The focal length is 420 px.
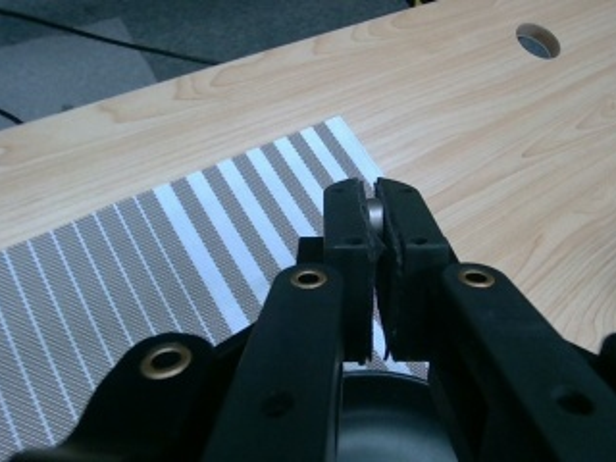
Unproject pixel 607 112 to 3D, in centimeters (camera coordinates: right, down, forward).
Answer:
(28.8, -11.4, 37.7)

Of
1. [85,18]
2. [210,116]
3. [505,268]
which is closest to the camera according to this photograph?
[505,268]

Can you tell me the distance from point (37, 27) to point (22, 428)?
1.28 metres

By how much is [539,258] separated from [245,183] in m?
0.22

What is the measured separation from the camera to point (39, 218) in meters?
0.27

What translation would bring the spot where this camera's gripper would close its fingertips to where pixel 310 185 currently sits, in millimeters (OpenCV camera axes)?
(-11, -28, 194)

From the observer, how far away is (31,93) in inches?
42.70

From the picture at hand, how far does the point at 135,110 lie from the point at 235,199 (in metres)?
0.10

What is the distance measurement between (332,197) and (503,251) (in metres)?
0.24

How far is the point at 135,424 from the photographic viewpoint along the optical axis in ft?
0.17

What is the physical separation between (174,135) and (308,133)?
0.317ft

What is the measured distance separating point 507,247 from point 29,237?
0.32 meters

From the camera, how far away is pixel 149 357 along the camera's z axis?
0.06 m

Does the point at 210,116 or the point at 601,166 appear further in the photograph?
the point at 601,166

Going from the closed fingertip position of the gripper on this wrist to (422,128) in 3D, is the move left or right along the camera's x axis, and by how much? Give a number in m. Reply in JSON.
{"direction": "right", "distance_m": 0.081}

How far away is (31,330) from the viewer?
0.24 metres

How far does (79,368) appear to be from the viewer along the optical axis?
9.27 inches

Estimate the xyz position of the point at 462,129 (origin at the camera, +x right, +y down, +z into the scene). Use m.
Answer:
(0.131, -0.085, 0.343)

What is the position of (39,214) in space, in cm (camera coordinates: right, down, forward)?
(-16.3, -1.0, 26.9)

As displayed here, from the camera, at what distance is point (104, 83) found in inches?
44.18

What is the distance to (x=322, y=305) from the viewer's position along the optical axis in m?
0.07

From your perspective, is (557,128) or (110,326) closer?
(110,326)

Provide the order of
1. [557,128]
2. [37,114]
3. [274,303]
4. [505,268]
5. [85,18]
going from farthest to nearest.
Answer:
[85,18] → [37,114] → [557,128] → [505,268] → [274,303]

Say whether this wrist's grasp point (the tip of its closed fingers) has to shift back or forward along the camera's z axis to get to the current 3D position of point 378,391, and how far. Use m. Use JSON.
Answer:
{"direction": "forward", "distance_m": 0.119}

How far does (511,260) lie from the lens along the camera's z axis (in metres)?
0.30

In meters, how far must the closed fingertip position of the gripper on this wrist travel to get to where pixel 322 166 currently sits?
0.21

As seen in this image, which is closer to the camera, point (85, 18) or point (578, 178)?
point (578, 178)
